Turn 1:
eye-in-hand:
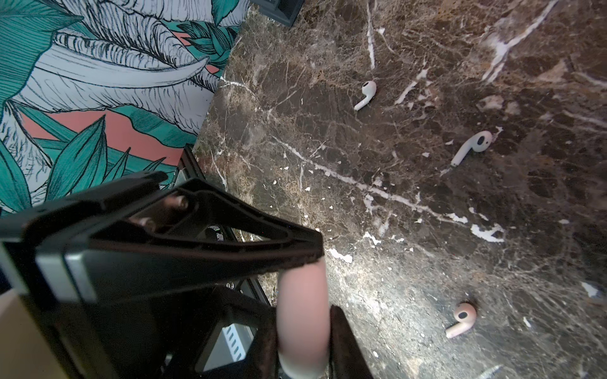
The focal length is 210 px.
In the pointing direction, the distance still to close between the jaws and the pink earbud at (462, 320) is 4.4 centimetres.
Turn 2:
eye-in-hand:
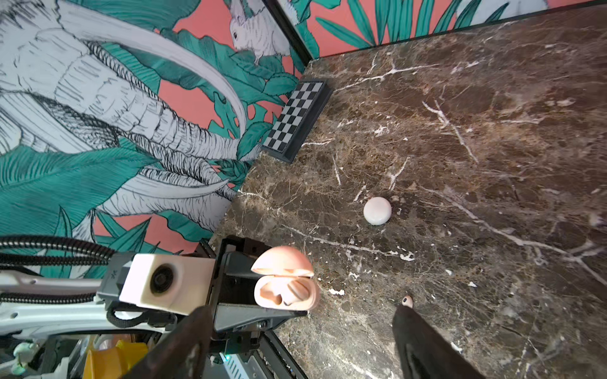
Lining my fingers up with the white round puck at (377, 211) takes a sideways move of 14.2 centimetres right.
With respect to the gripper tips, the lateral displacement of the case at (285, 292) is 0.9 centimetres left.
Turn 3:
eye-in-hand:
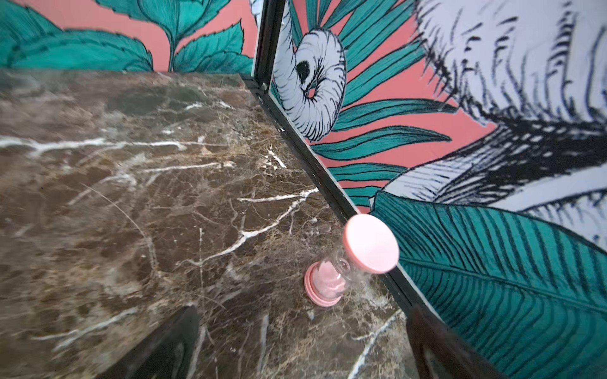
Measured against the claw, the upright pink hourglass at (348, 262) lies right.
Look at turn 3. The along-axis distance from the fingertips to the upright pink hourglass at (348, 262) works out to 6.1 centimetres.
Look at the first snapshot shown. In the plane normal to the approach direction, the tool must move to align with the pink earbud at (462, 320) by 12.7 centimetres right and 6.7 centimetres down.
